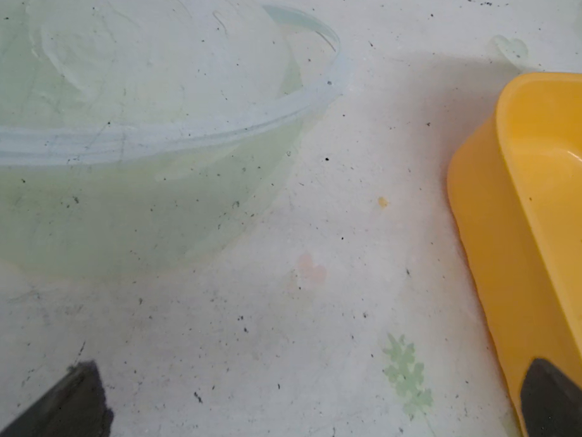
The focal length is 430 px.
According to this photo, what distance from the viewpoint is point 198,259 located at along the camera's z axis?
0.697 ft

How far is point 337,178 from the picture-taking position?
24.6 cm

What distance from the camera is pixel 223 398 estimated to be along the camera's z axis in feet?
0.647

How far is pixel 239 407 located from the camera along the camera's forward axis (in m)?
0.198

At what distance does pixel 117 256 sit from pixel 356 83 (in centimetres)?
17.3

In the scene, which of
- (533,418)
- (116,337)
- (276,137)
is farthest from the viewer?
(276,137)

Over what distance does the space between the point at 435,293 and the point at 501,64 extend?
0.199 metres

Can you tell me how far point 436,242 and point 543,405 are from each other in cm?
16.4

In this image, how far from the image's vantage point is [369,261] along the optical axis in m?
0.236

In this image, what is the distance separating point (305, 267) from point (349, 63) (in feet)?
0.451

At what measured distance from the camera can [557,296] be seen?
18.1 cm

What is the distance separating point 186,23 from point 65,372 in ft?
0.597

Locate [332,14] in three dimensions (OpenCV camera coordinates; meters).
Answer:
(0.030, -0.138, 0.289)

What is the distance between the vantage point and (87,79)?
0.224 m

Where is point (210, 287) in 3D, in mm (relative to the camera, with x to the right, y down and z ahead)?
(-37, 28, 210)

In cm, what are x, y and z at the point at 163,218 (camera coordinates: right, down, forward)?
(-6.1, -0.2, 21.4)

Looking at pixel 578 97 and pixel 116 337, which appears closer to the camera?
pixel 116 337

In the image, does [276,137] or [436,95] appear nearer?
[276,137]

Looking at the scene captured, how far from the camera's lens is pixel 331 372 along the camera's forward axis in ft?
0.697

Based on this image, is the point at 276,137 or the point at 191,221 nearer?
the point at 191,221

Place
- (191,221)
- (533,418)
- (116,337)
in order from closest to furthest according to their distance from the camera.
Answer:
1. (533,418)
2. (116,337)
3. (191,221)

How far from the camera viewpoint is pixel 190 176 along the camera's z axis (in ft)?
0.733

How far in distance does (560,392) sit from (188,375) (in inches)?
5.86
